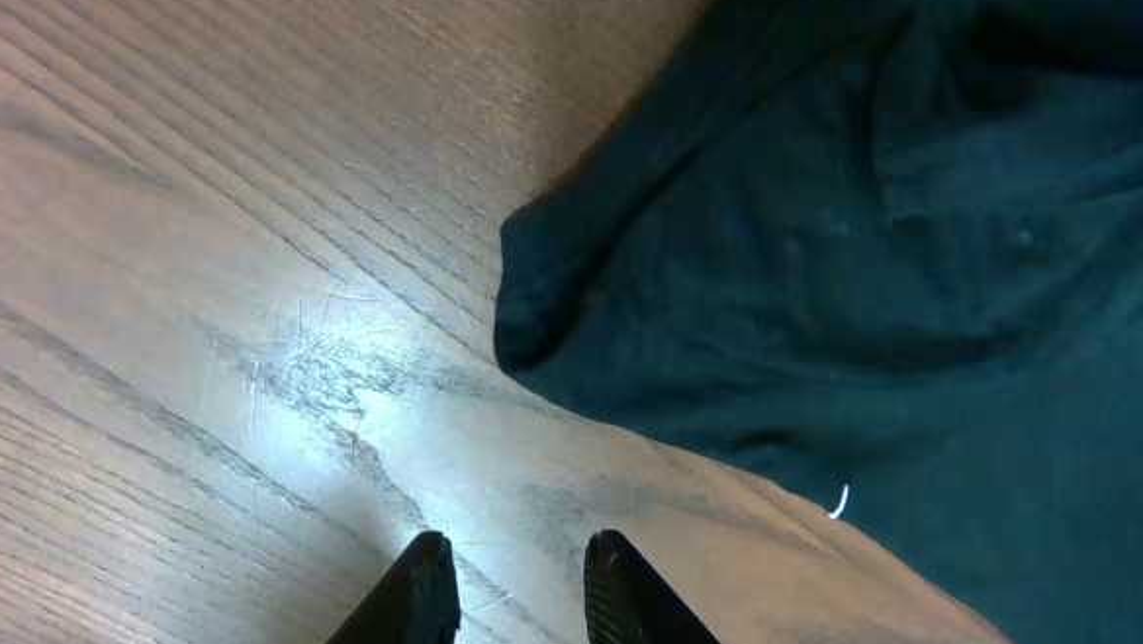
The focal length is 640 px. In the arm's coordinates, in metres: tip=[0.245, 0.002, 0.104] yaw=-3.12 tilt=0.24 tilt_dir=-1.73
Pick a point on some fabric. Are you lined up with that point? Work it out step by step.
Fabric: pixel (822, 282)
Where the gripper would land: (502, 366)
Error right in the image ~ 0.103 m
Error up in the image ~ 0.028 m
Image right, in the arm's axes = (cos(yaw), sin(yaw)) = (cos(-3.12), sin(-3.12)) = (-1.000, -0.022)
Image up, in the arm's axes = (-sin(yaw), cos(yaw)) = (0.022, -1.000)
Move = error right * image right + error up * image up = 0.103 * (-1.000, -0.022) + 0.028 * (0.022, -1.000) = (-0.102, -0.030) m
Target = tip + move = (0.245, 0.002) + (-0.102, -0.030) = (0.143, -0.028) m
Length of the move = sqrt((-0.102)**2 + (-0.030)**2) = 0.106 m
Lined up (within 0.02 m)? 0.106 >= 0.02, so no
